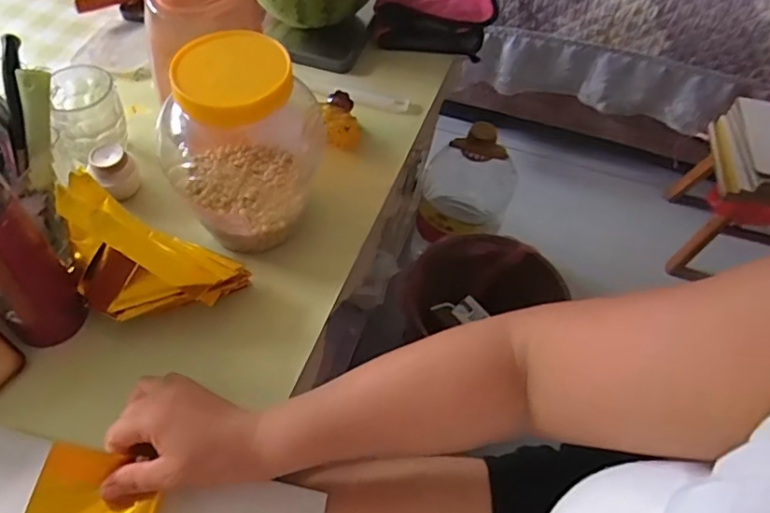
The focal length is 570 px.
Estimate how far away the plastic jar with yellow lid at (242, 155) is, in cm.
52.5
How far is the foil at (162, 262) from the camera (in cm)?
52.8
